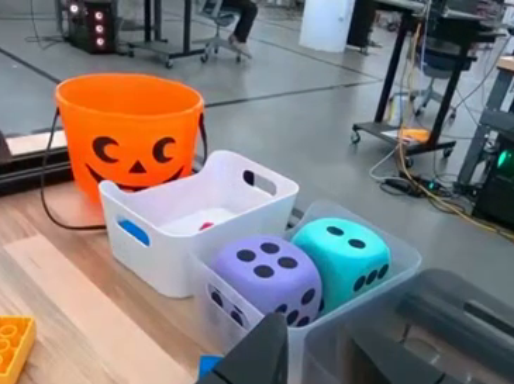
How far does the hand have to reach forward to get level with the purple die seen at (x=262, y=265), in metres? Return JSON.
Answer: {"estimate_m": 0.266}
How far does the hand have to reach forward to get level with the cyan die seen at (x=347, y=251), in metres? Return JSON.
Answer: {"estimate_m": 0.305}
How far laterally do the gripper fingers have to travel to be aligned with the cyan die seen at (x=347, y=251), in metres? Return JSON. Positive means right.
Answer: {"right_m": 0.058}
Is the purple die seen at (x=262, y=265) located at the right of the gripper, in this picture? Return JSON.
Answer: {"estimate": false}
